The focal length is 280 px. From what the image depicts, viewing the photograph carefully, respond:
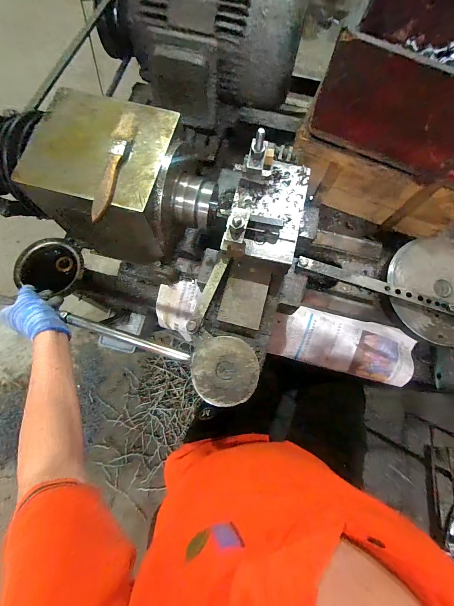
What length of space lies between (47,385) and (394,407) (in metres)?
1.345

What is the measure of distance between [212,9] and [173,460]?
0.762 metres

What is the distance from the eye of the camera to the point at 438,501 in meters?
0.604

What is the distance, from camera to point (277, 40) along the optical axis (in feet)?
1.549

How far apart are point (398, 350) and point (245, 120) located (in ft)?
2.243

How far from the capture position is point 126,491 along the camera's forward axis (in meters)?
1.154

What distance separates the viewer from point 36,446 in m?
0.326

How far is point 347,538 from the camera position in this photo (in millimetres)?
225

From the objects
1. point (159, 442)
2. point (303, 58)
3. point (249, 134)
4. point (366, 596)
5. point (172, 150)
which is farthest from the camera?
point (159, 442)

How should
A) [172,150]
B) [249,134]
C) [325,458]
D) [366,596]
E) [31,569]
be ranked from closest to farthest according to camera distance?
[366,596] → [31,569] → [172,150] → [325,458] → [249,134]

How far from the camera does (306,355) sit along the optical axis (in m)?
0.583

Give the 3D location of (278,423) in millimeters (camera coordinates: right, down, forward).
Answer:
(99, 231, 534)

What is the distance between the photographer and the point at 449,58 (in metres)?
0.466

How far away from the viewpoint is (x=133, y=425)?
1.209 metres

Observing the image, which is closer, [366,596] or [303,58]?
[366,596]

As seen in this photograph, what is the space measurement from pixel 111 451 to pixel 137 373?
0.339 meters

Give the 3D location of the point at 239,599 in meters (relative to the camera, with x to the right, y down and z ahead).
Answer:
(0.007, 0.157, 0.147)

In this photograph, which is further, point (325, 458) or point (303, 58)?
point (303, 58)

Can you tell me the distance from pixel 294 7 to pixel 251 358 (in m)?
0.573

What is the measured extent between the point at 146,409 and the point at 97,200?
1085 mm

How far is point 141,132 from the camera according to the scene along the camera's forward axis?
0.355 metres

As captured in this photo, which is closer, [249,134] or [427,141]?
[427,141]

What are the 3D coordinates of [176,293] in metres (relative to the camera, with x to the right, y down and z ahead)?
(-0.108, -0.021, 0.591)
